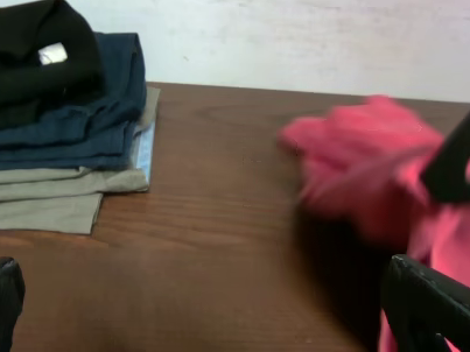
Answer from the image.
<question>For alignment with the white tag, would you move the gripper left or right? Tell me briefly.</question>
<answer>Hmm, left.</answer>
<question>How far is the white tag in front of your fingers, counting only the direction they point (inches)? Tell me briefly.</question>
<answer>About 13.7 inches along the axis.</answer>
